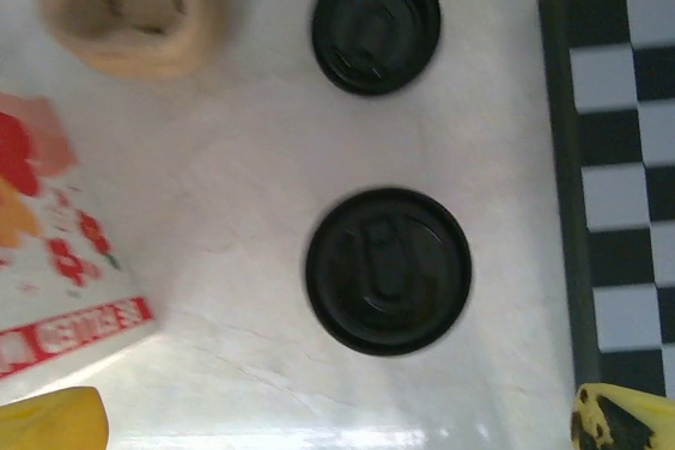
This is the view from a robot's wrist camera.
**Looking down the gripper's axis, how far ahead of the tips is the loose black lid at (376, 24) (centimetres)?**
The loose black lid at (376, 24) is 29.5 centimetres ahead.

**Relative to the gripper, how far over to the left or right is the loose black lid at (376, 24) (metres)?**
Roughly 0.030 metres to the right for the loose black lid at (376, 24).

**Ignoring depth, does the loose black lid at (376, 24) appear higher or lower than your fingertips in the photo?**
In the photo, the loose black lid at (376, 24) appears higher than the fingertips.

